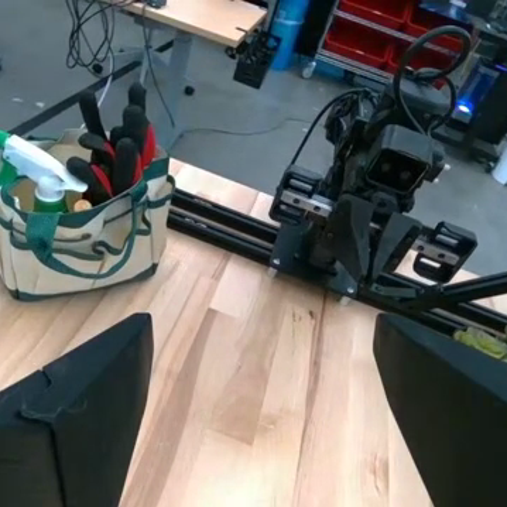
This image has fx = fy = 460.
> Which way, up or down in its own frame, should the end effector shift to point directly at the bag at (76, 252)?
Down
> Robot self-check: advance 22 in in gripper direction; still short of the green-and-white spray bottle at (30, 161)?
No
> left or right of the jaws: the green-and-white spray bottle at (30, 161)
Left
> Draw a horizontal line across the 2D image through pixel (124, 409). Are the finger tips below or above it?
Above
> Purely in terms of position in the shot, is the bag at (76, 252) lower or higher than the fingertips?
Higher
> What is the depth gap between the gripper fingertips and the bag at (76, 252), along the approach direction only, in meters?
0.316 m
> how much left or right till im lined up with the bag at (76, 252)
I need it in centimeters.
Left by 15.5 cm
